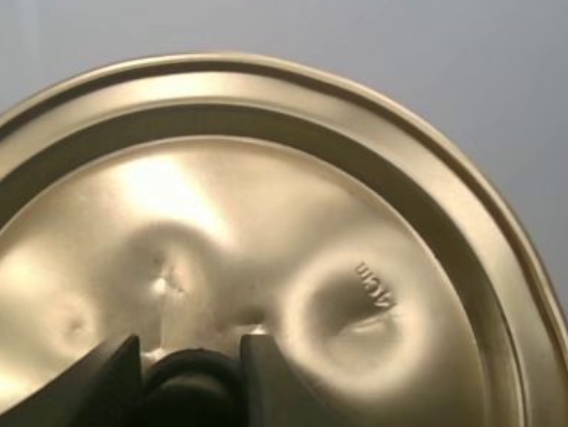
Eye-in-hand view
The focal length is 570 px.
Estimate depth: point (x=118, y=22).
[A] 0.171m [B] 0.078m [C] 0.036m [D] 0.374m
D

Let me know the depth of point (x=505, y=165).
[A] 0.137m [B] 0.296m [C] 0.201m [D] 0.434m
D

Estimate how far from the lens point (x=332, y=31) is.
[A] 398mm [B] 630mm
A

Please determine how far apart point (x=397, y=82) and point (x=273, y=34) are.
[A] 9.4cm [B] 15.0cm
A

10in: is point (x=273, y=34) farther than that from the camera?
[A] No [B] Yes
B

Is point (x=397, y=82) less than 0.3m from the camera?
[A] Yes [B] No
B

